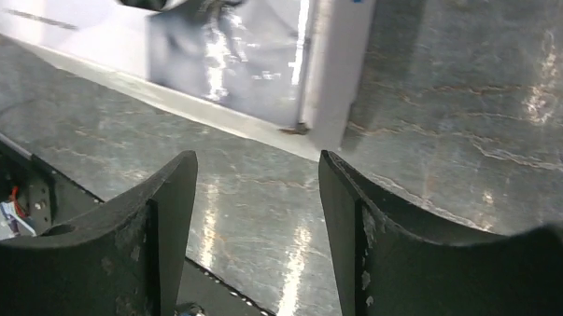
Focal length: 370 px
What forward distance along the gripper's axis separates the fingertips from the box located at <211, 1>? approximately 5.7 centimeters
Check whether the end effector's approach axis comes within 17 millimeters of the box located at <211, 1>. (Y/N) N
